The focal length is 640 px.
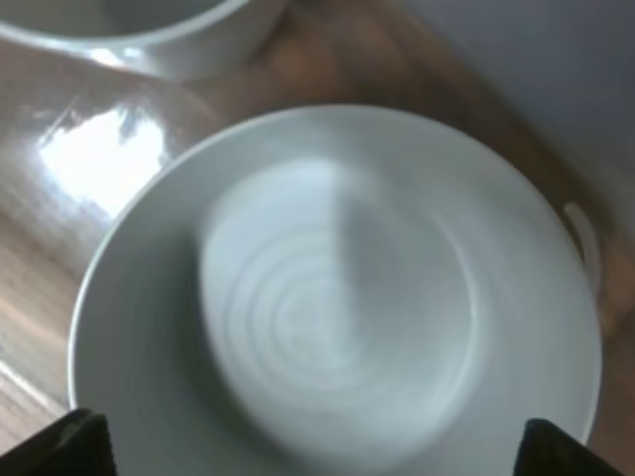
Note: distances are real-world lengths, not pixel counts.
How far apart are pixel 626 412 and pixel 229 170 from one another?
0.15 m

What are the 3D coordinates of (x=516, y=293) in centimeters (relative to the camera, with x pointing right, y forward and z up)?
(5.9, 18.9, -1.7)

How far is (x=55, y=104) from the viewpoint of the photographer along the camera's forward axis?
0.18 m

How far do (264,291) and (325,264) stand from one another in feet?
0.07

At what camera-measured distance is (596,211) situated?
7.68 inches

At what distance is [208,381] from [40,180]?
78mm

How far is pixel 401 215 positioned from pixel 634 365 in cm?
9.0

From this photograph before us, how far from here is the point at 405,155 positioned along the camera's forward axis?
18.9cm

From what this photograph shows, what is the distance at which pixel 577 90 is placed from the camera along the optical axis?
19.0 cm

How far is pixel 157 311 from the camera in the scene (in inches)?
7.37

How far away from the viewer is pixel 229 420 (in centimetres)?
19.4

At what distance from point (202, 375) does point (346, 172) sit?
7.5 centimetres

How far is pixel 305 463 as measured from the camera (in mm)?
199

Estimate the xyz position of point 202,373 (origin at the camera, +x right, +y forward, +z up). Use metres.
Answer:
(-0.035, 0.192, -0.041)

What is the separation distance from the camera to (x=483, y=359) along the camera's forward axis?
7.81 inches

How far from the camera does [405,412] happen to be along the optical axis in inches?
7.83

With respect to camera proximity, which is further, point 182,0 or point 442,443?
point 442,443

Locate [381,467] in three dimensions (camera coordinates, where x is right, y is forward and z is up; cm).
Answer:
(2.0, 20.1, -7.3)

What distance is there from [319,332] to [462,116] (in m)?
0.08
